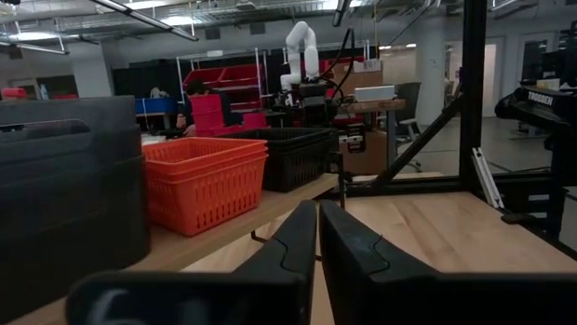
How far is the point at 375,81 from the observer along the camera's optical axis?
8.727ft

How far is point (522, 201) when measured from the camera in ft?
2.38

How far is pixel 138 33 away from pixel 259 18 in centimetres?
196.9

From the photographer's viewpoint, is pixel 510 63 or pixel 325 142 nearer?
pixel 325 142

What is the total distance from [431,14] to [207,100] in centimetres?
442.6

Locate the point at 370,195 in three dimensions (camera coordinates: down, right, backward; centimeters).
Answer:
(8.4, 21.4, -77.6)

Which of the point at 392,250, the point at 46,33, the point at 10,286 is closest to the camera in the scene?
the point at 392,250

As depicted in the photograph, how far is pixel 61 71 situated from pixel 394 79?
5.41m

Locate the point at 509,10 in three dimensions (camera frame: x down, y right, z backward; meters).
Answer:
(-2.391, 3.486, -4.638)

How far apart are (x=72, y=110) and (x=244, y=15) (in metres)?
5.38

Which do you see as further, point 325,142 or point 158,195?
point 325,142

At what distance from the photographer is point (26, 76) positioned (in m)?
4.79

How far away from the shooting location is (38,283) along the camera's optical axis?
18.8cm

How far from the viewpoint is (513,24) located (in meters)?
4.66

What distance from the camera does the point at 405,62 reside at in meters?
5.02

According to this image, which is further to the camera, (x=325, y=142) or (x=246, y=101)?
(x=246, y=101)

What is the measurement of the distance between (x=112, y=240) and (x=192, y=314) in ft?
0.73

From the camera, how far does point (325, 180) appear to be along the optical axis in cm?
40.6

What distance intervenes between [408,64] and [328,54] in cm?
143.5

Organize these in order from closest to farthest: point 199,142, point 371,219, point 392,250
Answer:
point 392,250 < point 199,142 < point 371,219

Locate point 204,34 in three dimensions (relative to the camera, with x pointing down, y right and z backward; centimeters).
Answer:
(-210.4, -138.8, -498.4)

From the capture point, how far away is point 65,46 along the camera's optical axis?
15.759 feet

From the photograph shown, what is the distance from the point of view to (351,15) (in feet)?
16.98
